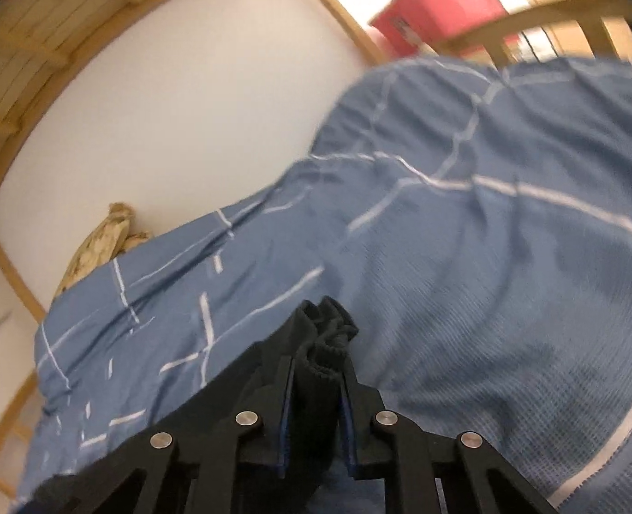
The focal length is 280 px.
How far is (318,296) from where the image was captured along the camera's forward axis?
26.0 centimetres

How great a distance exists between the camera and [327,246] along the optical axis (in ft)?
1.06

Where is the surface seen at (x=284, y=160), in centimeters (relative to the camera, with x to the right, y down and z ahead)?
(-11.1, -34.7, 97.5)

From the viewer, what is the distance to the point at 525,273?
0.13 meters

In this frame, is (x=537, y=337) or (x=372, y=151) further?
(x=372, y=151)

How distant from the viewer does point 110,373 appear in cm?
40.2

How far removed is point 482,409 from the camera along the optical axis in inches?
3.64

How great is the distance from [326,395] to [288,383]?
0.56 inches

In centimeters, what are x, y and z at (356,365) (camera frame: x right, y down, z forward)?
(2.5, 6.5, 16.2)

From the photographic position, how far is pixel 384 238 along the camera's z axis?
0.828 ft

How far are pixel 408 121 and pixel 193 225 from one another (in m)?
0.62

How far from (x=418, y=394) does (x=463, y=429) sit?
0.03m

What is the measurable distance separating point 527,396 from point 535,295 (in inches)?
2.21

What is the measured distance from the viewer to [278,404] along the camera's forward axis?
3.12 inches

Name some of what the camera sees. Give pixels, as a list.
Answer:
- bunched waistband (326, 333)

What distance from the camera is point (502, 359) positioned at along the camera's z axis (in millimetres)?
104

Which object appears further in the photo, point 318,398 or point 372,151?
point 372,151

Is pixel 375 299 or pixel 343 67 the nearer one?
pixel 375 299
